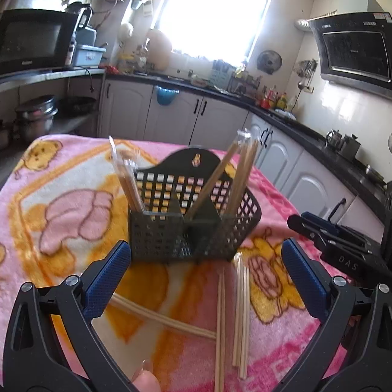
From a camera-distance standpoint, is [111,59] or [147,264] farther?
[111,59]

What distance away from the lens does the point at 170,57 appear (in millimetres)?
1572

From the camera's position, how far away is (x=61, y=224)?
0.26 m

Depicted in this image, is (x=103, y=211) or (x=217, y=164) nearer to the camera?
(x=217, y=164)

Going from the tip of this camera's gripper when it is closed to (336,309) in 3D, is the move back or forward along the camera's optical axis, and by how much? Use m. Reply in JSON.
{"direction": "back", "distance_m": 0.085}

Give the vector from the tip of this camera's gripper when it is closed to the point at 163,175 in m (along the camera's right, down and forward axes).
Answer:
(-0.051, -0.061, 0.128)

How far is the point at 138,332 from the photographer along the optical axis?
0.17 m

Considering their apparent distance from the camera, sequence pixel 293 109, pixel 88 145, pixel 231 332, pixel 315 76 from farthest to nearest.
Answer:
pixel 293 109 > pixel 315 76 > pixel 88 145 > pixel 231 332

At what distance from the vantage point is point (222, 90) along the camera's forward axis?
5.539ft

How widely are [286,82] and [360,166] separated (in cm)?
141.8

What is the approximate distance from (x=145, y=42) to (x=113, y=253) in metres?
1.83

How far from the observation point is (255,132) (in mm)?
1312

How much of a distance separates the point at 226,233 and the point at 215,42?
216.5 cm

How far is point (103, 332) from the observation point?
0.16 m

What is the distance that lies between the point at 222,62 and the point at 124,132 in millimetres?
1270

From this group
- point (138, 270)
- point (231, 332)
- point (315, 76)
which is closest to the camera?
point (231, 332)

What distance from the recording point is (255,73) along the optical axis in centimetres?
165.8

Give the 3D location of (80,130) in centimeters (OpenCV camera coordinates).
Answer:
(-101.1, -56.4, 132.6)

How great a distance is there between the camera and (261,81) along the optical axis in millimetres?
1694

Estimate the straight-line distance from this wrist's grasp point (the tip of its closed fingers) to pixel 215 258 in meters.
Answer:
0.19

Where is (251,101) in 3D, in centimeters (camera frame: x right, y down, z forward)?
(53.6, -92.9, 160.9)

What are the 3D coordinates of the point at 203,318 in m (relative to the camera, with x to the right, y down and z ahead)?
(0.008, 0.167, 0.213)

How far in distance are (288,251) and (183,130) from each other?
154.2 centimetres

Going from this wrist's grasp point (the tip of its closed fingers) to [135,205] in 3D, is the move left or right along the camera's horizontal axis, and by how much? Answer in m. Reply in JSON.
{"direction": "left", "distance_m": 0.066}

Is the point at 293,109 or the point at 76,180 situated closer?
the point at 76,180

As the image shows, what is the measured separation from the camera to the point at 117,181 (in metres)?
0.40

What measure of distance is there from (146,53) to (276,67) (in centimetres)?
141.0
